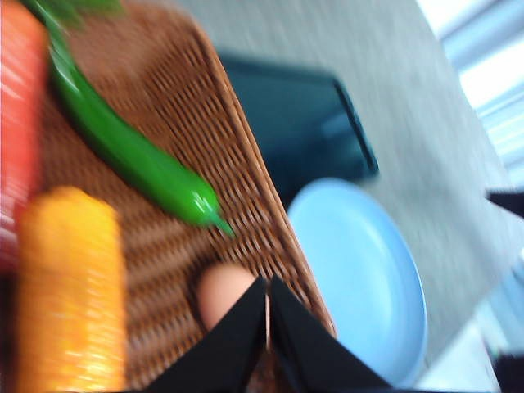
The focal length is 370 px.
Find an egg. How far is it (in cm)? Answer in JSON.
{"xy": [223, 284], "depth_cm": 23.7}
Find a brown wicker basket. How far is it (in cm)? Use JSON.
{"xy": [148, 59], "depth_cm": 29.0}
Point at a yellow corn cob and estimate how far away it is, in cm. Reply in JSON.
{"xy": [71, 318], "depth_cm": 16.4}
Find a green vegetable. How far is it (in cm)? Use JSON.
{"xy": [146, 167], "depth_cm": 23.9}
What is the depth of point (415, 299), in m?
0.414
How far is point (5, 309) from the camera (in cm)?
18.5
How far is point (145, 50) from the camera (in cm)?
28.5
